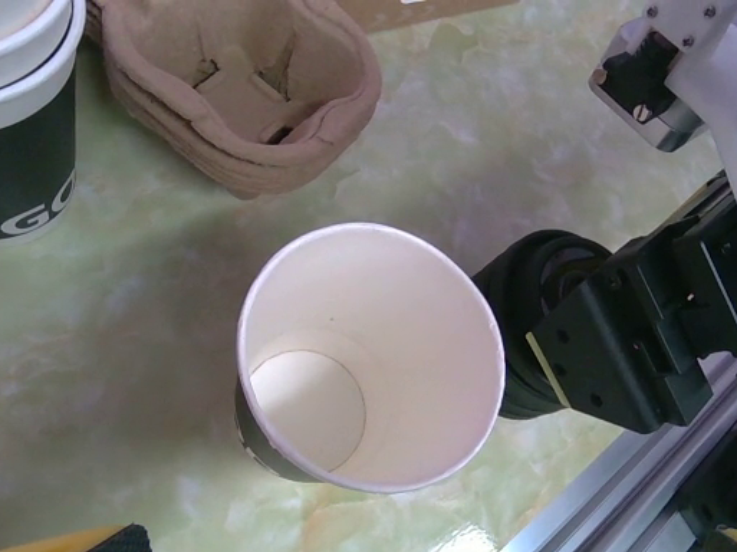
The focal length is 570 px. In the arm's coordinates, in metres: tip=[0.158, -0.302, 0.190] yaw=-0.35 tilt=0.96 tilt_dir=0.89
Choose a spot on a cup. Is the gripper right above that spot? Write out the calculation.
Cup: pixel (369, 345)
Spot straight below the gripper: (253, 544)
Gap right in the picture: about 0.032 m
Gap up in the picture: about 0.082 m
Picture right, in the arm's axes = (cos(yaw), sin(yaw)) = (cos(-0.35), sin(-0.35)) = (0.939, -0.343)
Picture up, in the arm's axes = (-sin(yaw), cos(yaw)) = (0.343, 0.939)
Move = gap right * picture right + gap up * picture up = 0.032 * (0.939, -0.343) + 0.082 * (0.343, 0.939) = (0.058, 0.066) m
New position = tip + move = (0.158, -0.302) + (0.058, 0.066) = (0.216, -0.236) m
Length of the move = sqrt(0.058^2 + 0.066^2) = 0.088 m
Lined up (within 0.02 m)? 0.088 >= 0.02, so no
